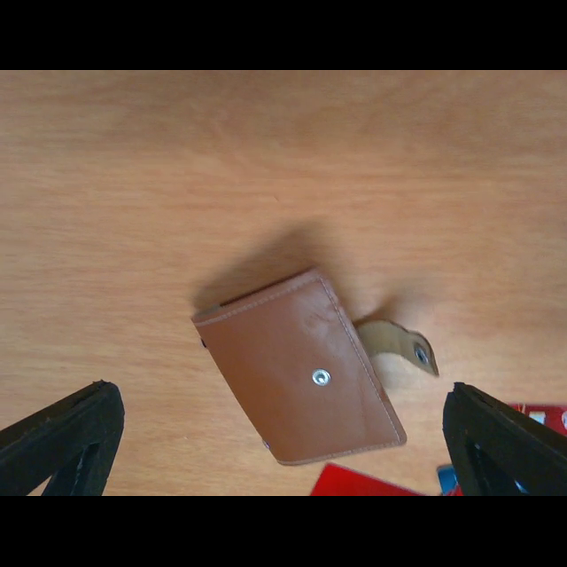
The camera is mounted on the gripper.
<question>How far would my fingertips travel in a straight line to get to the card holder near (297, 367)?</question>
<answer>It measures 8.0cm.</answer>
